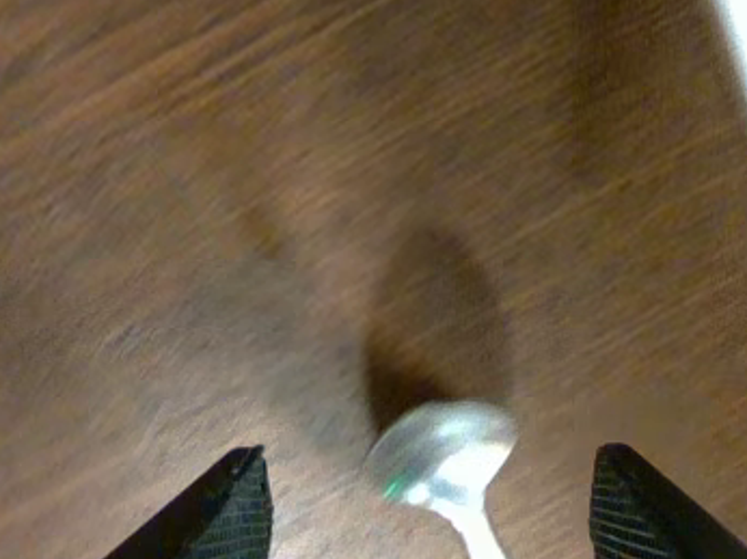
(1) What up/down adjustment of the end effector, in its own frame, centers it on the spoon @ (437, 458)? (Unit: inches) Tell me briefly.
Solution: It's 0.9 in down.
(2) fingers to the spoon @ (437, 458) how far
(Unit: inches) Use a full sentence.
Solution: The Euclidean distance from the gripper fingertips to the spoon @ (437, 458) is 1.5 in.
